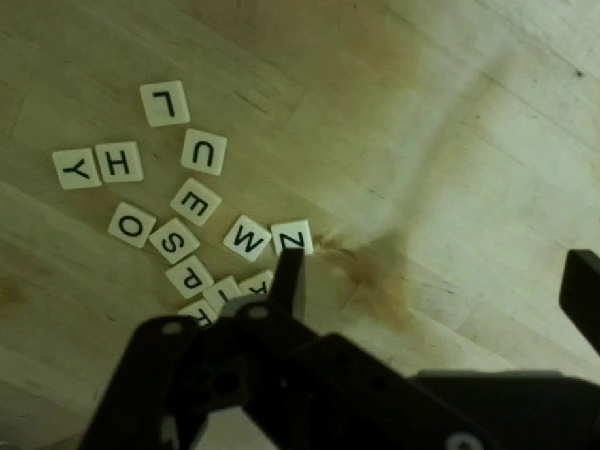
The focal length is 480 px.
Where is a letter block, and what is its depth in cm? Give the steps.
Location: (204, 152)
Edge pixels: (183, 147), (224, 157)
Apparent span = sqrt((224 - 183)^2 + (157 - 147)^2) = 42 px
Physical span ≈ 1.9 cm
Distance from the camera = focal length * physical span / apparent span = 480 * 1.9 / 42 = 21.7 cm
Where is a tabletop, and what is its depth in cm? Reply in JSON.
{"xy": [573, 123], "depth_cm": 22.2}
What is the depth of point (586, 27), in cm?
20.7
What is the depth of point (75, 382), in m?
0.277
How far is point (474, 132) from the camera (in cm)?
22.4
